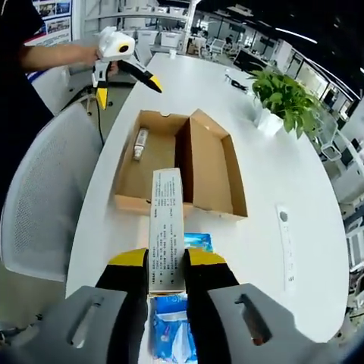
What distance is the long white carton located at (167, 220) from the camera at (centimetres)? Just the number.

12.9

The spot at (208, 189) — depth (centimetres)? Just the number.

36.6

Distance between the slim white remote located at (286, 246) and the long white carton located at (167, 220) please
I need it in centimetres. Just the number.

46.6

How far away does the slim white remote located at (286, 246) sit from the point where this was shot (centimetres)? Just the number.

39.4

